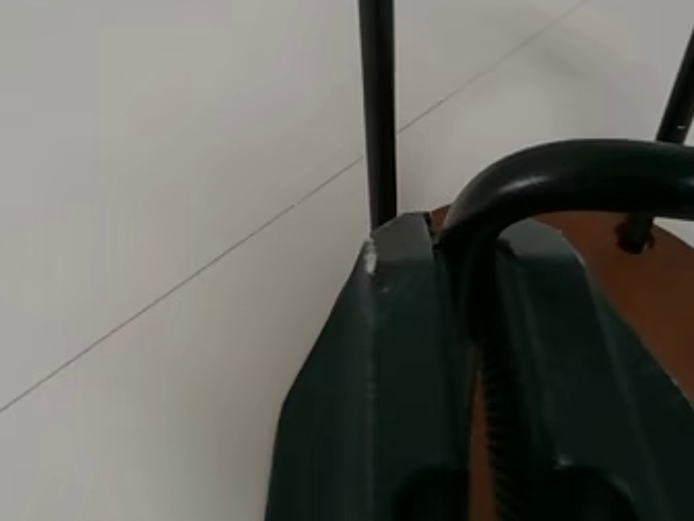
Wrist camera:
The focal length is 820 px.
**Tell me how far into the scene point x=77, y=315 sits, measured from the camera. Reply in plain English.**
Around 220 mm.

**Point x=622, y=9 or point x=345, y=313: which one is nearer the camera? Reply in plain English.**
Closer: point x=345, y=313

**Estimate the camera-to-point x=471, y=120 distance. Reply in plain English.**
249 mm.

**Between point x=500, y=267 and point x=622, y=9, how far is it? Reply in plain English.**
It's about 233 mm.

